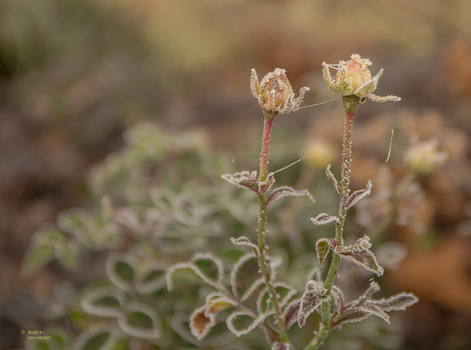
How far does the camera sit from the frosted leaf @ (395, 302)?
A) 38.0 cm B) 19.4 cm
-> B) 19.4 cm
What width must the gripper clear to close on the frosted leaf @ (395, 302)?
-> 0.5 cm
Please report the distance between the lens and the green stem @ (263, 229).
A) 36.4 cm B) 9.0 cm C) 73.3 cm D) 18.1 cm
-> D) 18.1 cm
